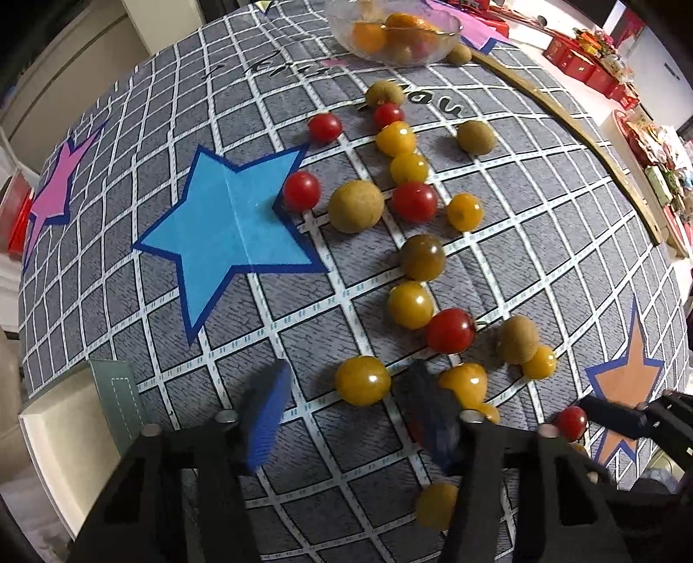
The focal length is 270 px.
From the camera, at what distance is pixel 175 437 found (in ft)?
0.212

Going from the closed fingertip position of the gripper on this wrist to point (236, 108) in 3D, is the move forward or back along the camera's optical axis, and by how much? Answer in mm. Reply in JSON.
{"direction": "forward", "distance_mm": 27}

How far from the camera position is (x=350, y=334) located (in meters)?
0.126

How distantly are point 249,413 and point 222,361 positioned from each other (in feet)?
0.183

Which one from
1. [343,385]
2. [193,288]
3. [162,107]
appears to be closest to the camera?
[343,385]

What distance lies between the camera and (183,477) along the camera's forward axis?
0.108 meters

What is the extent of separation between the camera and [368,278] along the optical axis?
0.432 ft

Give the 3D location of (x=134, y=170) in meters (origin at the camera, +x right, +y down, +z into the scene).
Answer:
(-0.177, -0.103, 0.149)

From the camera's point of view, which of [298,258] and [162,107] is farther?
[162,107]

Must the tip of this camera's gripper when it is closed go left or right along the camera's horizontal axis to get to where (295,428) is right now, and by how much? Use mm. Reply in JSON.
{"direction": "left", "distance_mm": 26}

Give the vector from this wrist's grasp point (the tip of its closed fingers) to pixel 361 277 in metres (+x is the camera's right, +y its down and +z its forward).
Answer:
(0.006, -0.043, 0.001)

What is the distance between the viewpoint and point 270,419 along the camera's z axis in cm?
8.6

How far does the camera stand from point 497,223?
5.43 inches

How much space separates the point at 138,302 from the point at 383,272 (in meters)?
0.150

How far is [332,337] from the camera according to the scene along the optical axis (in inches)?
4.96

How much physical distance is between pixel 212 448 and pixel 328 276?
0.094 m

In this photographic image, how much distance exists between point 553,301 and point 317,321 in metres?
0.141

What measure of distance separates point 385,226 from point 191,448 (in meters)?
0.131

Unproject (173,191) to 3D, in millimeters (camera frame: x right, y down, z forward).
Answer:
(-120, -71, 144)

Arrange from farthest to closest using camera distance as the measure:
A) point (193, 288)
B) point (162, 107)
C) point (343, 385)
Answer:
point (162, 107) > point (193, 288) > point (343, 385)

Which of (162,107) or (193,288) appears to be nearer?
(193,288)

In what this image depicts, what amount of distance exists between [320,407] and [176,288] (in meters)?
0.105

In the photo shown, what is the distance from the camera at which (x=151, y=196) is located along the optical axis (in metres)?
0.144

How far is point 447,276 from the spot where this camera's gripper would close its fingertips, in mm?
67

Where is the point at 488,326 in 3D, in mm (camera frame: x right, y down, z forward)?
(73, 16, 126)

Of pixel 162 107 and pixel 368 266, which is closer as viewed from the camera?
pixel 368 266

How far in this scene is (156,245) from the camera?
13.7 centimetres
